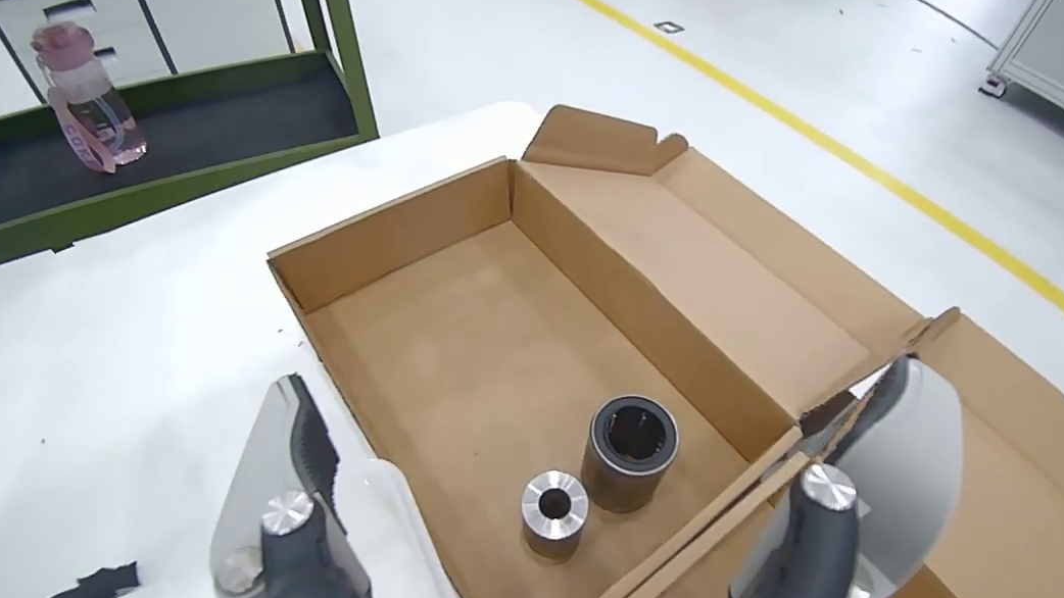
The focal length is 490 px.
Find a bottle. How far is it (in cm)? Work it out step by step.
Position in the image: (98, 126)
Edges: (55, 111), (110, 82)
Size in the image = √((110 − 55)² + (111 − 82)²) = 62 px
Real size ≈ 9.2 cm
Distance = focal length × real size ÷ size in the image = 490 × 9.2 ÷ 62 = 72.7 cm
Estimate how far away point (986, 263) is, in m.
1.473
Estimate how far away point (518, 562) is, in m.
0.301
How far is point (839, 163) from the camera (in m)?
1.718
